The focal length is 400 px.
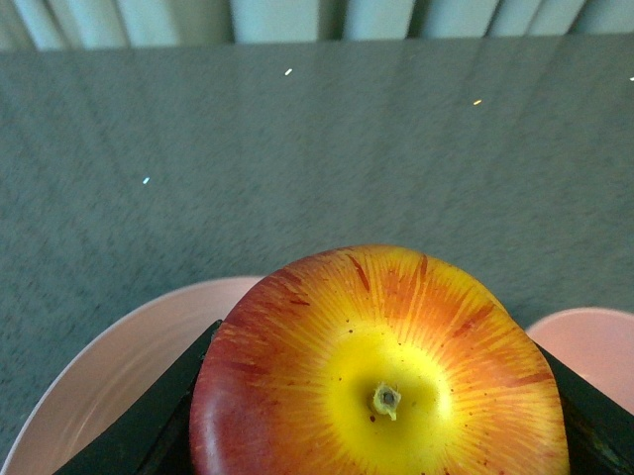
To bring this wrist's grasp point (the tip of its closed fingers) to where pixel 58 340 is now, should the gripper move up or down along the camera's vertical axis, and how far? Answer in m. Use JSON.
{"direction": "down", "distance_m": 0.035}

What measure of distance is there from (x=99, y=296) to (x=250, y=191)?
130mm

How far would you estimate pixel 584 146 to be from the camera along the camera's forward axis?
388 mm

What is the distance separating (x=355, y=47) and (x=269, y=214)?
0.28 m

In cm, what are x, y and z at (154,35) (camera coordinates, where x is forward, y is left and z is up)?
(41.4, 17.2, 22.0)

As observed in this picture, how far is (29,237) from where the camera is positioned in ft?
0.88

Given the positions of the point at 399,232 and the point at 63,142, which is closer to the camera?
the point at 399,232

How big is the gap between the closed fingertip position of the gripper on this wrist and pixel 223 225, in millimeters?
205

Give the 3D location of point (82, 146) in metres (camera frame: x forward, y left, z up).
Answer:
(0.326, 0.195, 0.080)

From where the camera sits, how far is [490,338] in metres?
0.07

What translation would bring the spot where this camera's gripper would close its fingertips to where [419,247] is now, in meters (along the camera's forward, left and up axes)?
(0.192, -0.067, 0.018)

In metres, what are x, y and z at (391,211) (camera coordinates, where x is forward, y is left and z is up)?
(0.313, -0.059, 0.025)

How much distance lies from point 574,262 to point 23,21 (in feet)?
1.77

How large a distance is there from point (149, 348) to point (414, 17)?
485 mm

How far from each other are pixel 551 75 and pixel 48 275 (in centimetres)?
54.8

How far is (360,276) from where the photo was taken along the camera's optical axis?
0.246 ft

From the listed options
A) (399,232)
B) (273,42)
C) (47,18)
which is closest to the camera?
(399,232)

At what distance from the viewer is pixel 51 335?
229mm

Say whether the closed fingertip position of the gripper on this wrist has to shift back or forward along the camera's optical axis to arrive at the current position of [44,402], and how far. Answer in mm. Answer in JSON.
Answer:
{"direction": "forward", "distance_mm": 76}

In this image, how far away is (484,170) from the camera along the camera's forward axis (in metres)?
0.35

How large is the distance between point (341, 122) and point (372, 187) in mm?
88

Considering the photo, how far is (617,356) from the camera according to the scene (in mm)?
211

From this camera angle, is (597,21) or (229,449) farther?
(597,21)

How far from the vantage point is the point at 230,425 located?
0.200 feet

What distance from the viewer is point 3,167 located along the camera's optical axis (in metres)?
0.30

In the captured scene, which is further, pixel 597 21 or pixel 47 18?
pixel 597 21

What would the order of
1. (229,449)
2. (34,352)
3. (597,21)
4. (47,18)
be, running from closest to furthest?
(229,449)
(34,352)
(47,18)
(597,21)
